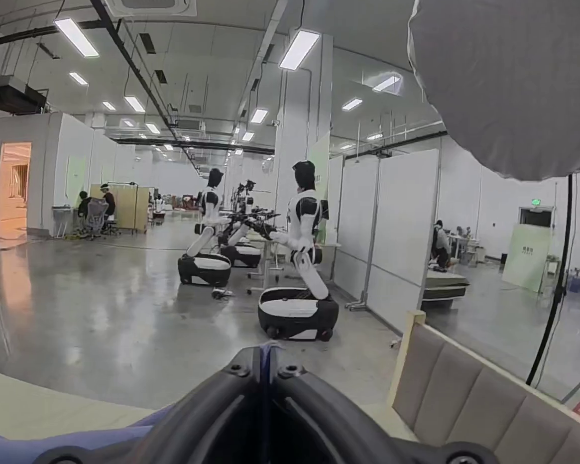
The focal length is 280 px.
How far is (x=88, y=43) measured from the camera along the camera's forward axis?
2.801m

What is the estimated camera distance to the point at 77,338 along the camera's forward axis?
1771 millimetres

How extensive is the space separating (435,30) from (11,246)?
7.062 metres

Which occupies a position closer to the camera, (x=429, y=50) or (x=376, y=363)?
(x=429, y=50)

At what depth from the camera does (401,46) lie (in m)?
5.298

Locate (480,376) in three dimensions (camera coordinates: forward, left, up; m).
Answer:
(0.574, -0.508, -0.371)

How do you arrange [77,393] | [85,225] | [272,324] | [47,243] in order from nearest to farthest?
[77,393], [272,324], [47,243], [85,225]

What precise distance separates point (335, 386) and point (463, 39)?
1.999 meters

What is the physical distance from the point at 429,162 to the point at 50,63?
26.663ft

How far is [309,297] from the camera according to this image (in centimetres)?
255.5

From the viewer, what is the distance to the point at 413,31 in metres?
0.813

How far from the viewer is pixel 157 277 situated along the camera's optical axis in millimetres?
3843

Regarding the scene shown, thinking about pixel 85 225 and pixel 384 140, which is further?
pixel 384 140

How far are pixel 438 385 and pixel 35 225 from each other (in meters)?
7.717

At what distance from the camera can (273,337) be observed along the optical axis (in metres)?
2.397

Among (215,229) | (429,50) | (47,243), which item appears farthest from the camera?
(47,243)

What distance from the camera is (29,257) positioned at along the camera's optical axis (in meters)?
3.606

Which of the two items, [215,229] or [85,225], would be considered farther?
[85,225]

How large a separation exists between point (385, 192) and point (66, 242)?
20.991ft

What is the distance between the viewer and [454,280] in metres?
3.422

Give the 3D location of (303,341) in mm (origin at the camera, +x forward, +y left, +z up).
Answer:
(2402, -136, -973)

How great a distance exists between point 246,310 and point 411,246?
184.1 centimetres

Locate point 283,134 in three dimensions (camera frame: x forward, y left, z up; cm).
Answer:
(587.0, 12.6, 210.4)
